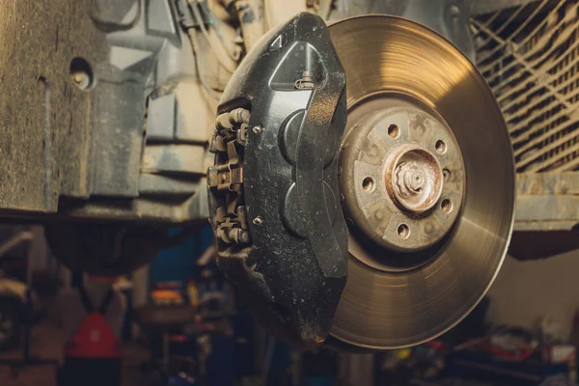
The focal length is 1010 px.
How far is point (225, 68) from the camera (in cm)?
127.5
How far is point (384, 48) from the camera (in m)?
1.14
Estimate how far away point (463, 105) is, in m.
1.22
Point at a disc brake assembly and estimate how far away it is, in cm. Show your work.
Location: (359, 182)
Edge pixels: (339, 23), (382, 347)
Span in pixels = sqrt((382 - 339)^2 + (347 - 23)^2) = 327 px
Actual span: about 35.6 cm
Depth = focal length * actual span / span in pixels = 1010 * 35.6 / 327 = 110.0 cm
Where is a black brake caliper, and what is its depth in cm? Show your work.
Location: (284, 181)
Edge pixels: (284, 25), (284, 338)
Span in pixels = 338 - 25 = 313 px
Actual span: about 31.5 cm
Depth = focal length * actual span / span in pixels = 1010 * 31.5 / 313 = 101.6 cm
